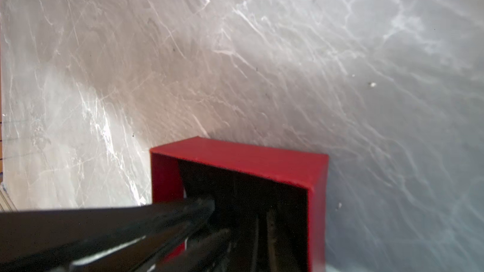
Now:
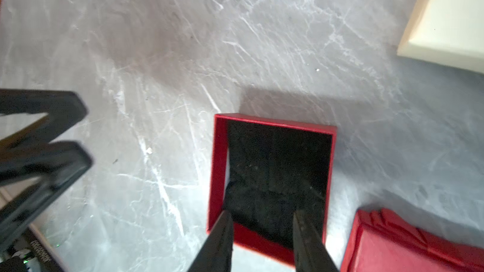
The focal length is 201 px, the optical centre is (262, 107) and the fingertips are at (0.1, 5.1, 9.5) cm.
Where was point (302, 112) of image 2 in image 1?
[349, 159]
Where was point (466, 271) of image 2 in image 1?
out of view
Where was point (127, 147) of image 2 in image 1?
[120, 193]
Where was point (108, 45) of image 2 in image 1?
[88, 71]
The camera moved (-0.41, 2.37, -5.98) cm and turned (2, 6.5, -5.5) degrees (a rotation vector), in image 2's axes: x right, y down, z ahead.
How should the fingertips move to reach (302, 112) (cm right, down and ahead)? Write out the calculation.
Match in image 1: (349, 159)
Lens distortion: small
With the camera's turn undone = (349, 159) rotated by (-2, -6.5, 5.5) degrees = (318, 171)
Disparity in y = 171 - 112 = 59 px
Pixels from centre = 171 - 107 = 64 px
Depth = (focal length * move down - pixels from centre * move ahead) / disparity = (201 * 2.37 - 64 * (-5.98)) / 59 = (476.37 - (-382.72)) / 59 = 859.09 / 59 = 14.6 cm
Right of the camera = (x - centre x) * depth / focal length = (302 - 262) * 14.6 / 201 = 2.9 cm
Down from the camera = (y - centre y) * depth / focal length = (112 - 107) * 14.6 / 201 = 0.4 cm
From the fingertips = (right, down, depth) - fingertips = (2.9, 0.4, 14.6) - (0.1, 5.1, 9.5) = (2.8, -4.7, 5.1) cm
Between the fingers? no
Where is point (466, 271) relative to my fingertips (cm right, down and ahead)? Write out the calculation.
Match in image 1: out of view, so can't triangulate
Depth: about 10.1 cm
Right of the camera: about 10.3 cm
Down from the camera: about 7.8 cm
From the fingertips = (right, down, depth) - fingertips = (10.3, 7.8, 10.1) - (0.1, 5.1, 9.5) = (10.2, 2.7, 0.6) cm
Between the fingers? no
